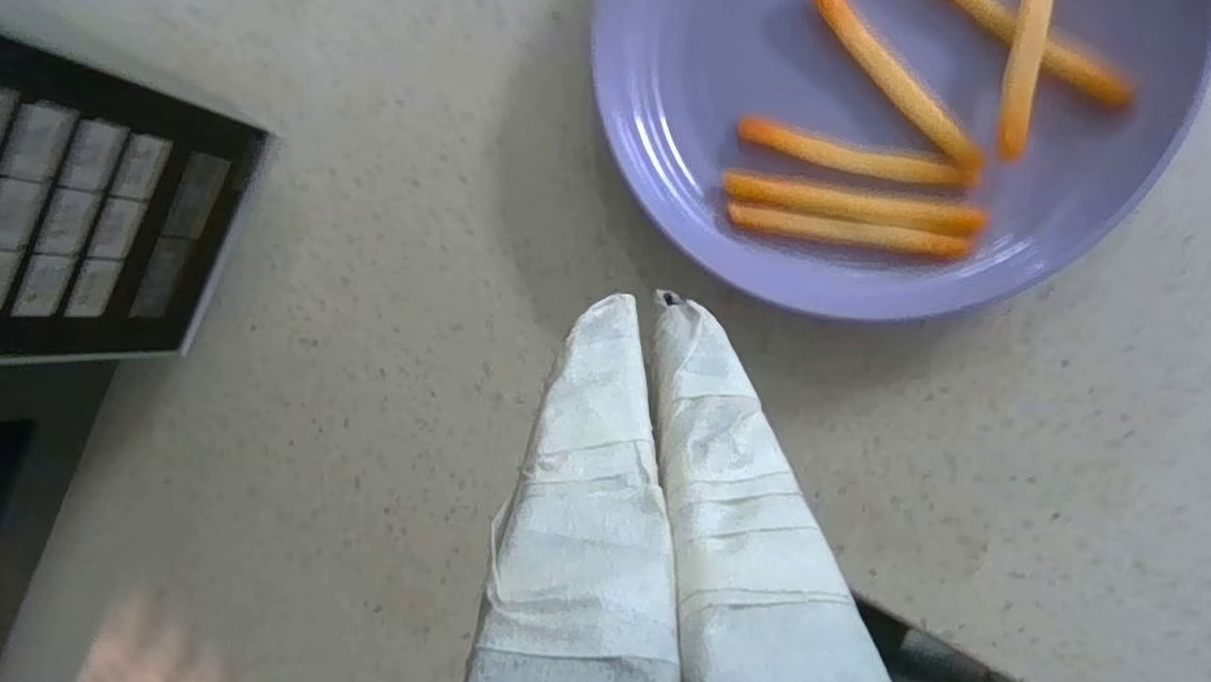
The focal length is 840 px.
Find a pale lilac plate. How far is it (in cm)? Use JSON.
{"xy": [716, 48], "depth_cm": 30.4}
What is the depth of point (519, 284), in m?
0.33
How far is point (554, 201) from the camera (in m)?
0.32
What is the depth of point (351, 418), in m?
0.35
